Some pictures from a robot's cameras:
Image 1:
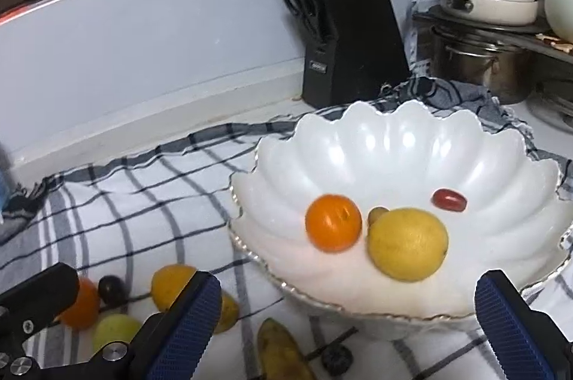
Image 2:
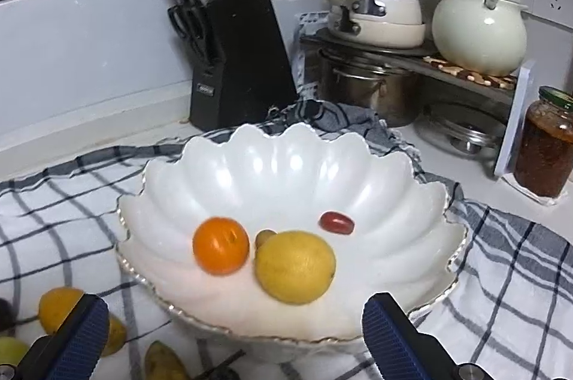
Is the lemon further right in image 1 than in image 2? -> yes
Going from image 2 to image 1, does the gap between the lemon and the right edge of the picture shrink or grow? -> shrink
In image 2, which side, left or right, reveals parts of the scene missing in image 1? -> right
